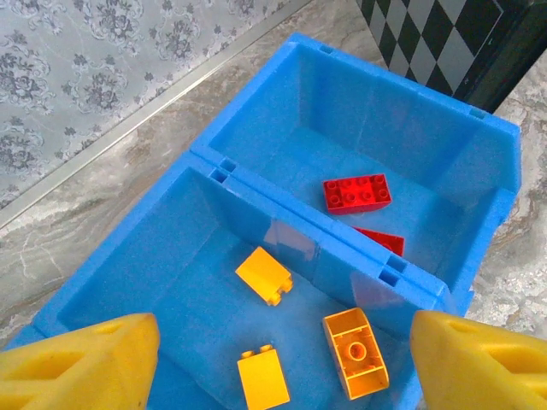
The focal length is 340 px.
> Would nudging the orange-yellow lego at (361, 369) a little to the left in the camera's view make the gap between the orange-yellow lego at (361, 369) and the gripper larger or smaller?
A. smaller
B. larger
A. smaller
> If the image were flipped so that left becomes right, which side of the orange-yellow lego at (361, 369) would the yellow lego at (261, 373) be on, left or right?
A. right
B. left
A. right
